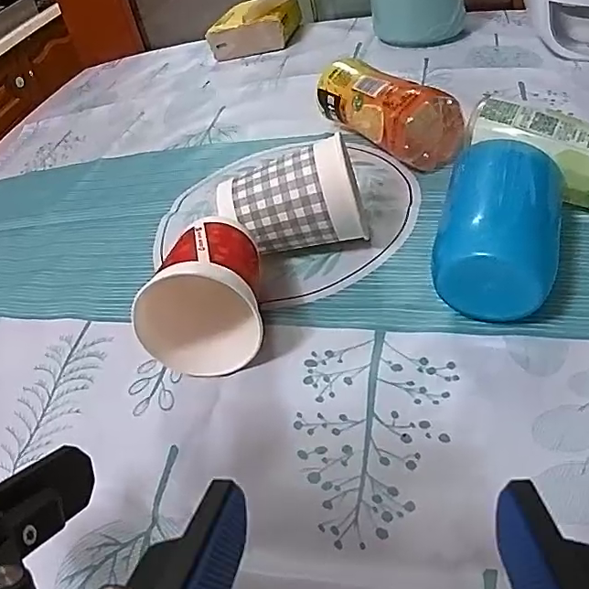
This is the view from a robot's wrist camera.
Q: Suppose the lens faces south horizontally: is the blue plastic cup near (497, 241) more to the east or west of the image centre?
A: west
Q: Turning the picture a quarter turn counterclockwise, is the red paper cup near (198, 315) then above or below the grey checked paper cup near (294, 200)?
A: below
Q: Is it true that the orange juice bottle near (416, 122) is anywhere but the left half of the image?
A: yes
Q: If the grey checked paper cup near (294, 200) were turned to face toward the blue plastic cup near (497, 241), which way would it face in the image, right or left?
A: right
